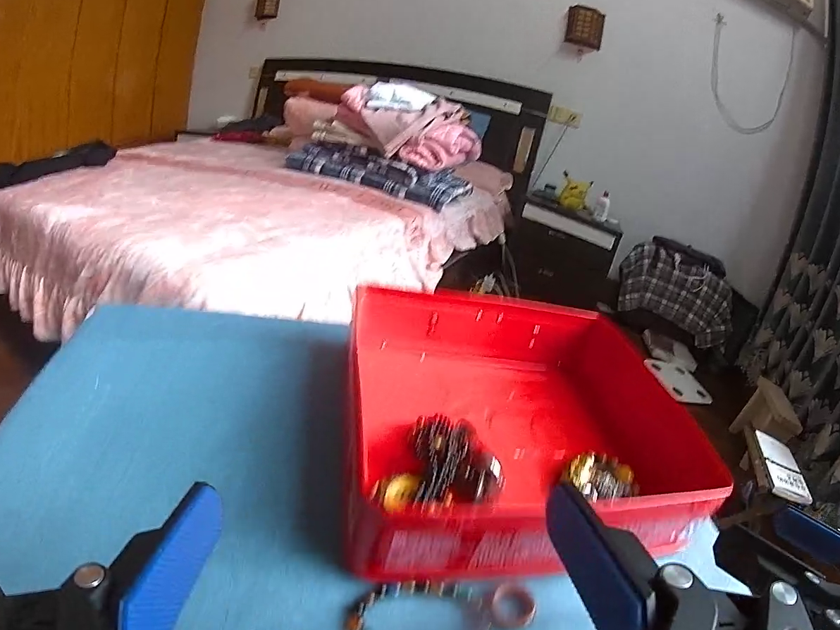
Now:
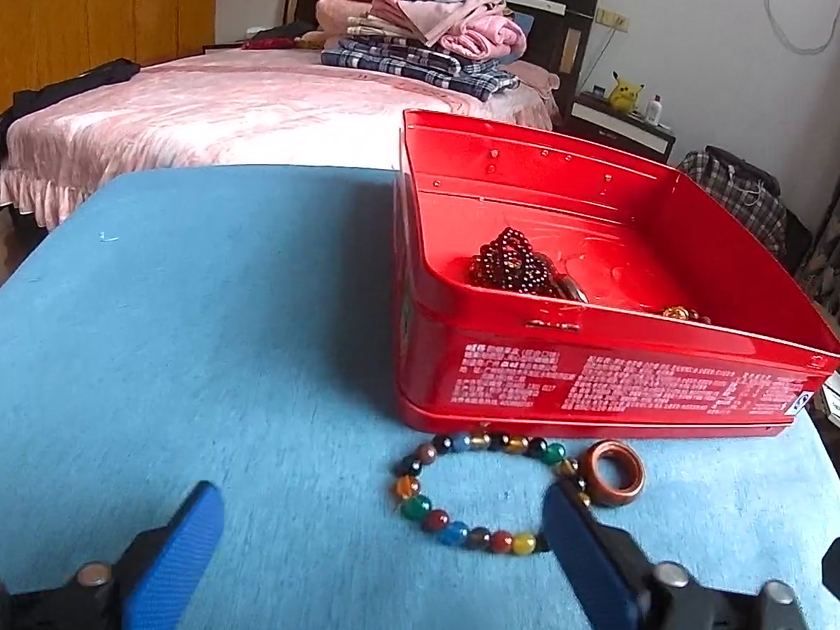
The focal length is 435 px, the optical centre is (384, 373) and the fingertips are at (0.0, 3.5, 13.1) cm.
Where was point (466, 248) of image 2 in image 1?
[405, 415]
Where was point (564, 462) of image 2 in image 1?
[472, 601]
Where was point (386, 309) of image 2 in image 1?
[339, 469]
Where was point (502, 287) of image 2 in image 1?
[429, 466]
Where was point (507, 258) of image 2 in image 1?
[433, 441]
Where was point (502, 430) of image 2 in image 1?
[426, 578]
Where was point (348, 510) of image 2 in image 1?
out of view
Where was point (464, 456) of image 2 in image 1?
[396, 599]
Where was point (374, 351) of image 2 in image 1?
[328, 514]
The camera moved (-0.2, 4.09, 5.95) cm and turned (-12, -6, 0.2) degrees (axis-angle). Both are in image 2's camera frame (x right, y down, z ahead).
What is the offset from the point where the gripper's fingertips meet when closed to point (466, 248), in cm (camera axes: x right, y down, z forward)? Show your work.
Same point in image 1: (405, 415)
Lens distortion: too large to triangulate
Depth ≈ 26.2 cm
Right of the camera ≈ 5.1 cm
Down from the camera ≈ -7.9 cm
From the fingertips = (right, down, depth) − fingertips = (5.1, -7.9, 26.2) − (0.0, 3.5, 13.1) = (5.1, -11.4, 13.1) cm
Between the fingers? no
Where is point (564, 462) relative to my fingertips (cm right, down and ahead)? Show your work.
Same point in image 1: (472, 601)
Lens distortion: noticeable, but triangulation still works here
Without the rotation = (472, 601) rotated by (12, 6, -0.2) degrees = (512, 499)
Shift in x = 512 − 564 = -52 px
Pixels from centre = 512 − 384 = 128 px
Depth = (focal length × move right − pixels from centre × move ahead) ÷ shift = (435 × (-0.2) − 128 × 5.95) ÷ (-52) = (-87 − 761.6) ÷ (-52) = -848.6 ÷ (-52) = 16.3 cm
Right of the camera ≈ 7.3 cm
Down from the camera ≈ 3.6 cm
From the fingertips = (right, down, depth) − fingertips = (7.3, 3.6, 16.3) − (0.0, 3.5, 13.1) = (7.3, 0.1, 3.2) cm
Between the fingers? no
